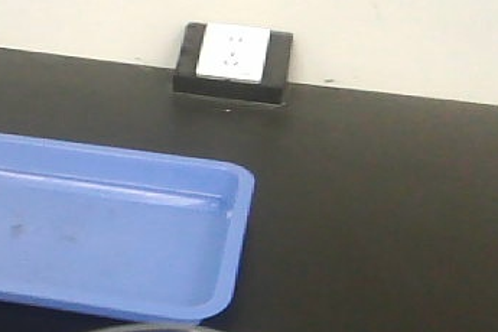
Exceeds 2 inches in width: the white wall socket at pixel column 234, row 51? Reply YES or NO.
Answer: YES
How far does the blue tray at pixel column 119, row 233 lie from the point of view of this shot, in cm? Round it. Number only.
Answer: 66
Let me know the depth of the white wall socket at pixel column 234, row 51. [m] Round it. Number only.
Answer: 0.96
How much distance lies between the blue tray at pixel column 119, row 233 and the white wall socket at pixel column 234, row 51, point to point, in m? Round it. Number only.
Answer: 0.41
